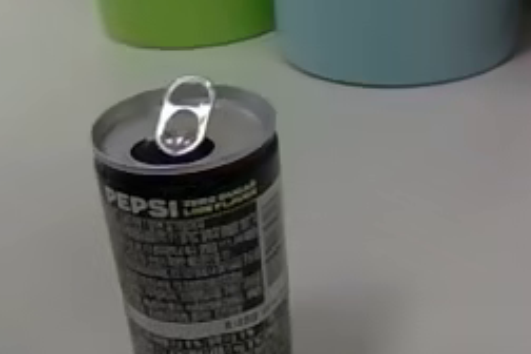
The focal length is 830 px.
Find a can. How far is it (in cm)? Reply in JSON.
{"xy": [192, 194], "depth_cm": 21.5}
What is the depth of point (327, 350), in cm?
29.9
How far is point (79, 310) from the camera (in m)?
0.34
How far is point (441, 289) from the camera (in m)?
0.32
